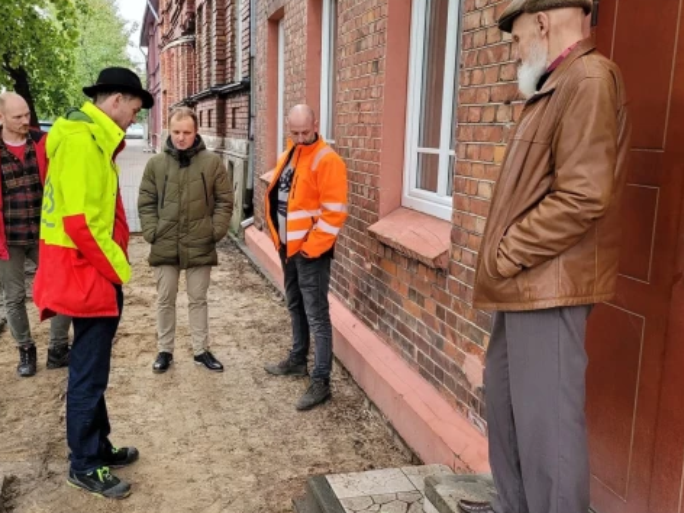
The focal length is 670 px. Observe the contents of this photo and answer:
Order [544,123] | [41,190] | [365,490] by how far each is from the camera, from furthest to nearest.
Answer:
[41,190] → [365,490] → [544,123]

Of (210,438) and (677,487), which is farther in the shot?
(210,438)

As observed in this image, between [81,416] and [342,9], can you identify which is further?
[342,9]

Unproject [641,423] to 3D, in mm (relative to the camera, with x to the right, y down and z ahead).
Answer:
(1050, 589, 2422)

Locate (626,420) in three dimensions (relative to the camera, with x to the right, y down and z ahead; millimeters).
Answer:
(1030, 597, 2493)

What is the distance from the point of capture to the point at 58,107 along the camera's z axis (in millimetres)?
12421

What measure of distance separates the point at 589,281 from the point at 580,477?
0.59 m

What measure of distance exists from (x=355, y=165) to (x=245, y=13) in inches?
258

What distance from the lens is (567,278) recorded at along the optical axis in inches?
79.2

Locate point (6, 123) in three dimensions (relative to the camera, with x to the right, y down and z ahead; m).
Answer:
(-2.43, -0.96, 4.75)

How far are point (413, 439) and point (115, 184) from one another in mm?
2118

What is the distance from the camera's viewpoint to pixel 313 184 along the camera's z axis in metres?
4.35

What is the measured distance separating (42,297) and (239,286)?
4.60m

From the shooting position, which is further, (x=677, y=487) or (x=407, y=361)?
(x=407, y=361)

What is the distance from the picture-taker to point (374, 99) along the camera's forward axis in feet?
15.3

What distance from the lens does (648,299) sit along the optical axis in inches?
93.7

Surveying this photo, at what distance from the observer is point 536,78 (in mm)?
2138

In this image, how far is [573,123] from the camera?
194cm

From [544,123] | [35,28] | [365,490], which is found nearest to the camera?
[544,123]

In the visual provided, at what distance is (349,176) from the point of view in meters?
5.21

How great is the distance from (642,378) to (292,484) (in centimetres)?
190

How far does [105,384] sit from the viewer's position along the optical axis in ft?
11.0

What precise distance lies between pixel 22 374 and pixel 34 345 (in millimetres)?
241
